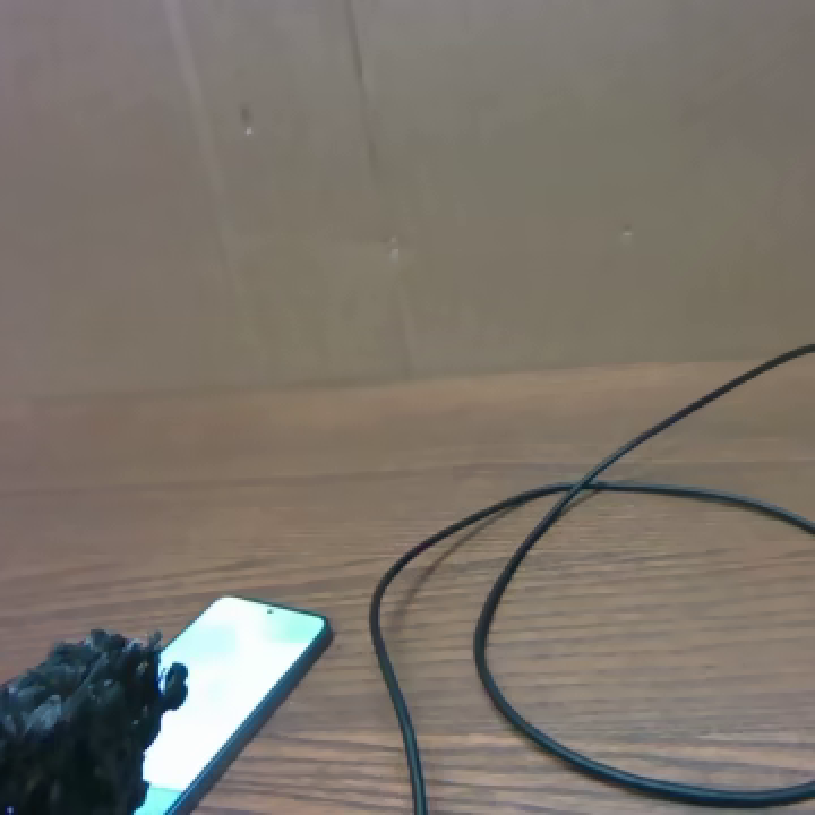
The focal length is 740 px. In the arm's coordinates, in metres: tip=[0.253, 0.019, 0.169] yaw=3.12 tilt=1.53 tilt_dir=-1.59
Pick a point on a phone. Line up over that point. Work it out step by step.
Phone: at (250, 646)
Where the gripper would land: below the image
Gap right in the image ≈ -0.153 m
Gap up in the image ≈ 0.197 m
Image right, in the arm's axes = (cos(yaw), sin(yaw)) = (cos(3.12), sin(3.12)) = (-1.000, 0.022)
Image up, in the arm's axes = (-sin(yaw), cos(yaw)) = (-0.022, -1.000)
Move = gap right * image right + gap up * image up = -0.153 * (-1.000, 0.022) + 0.197 * (-0.022, -1.000) = (0.149, -0.200) m
Target = tip + move = (0.253, 0.019) + (0.149, -0.200) = (0.402, -0.181) m
Distance to move = sqrt(0.149^2 + (-0.200)^2) = 0.249 m
Lined up to begin with (within 0.02 m)? 0.249 >= 0.02, so no
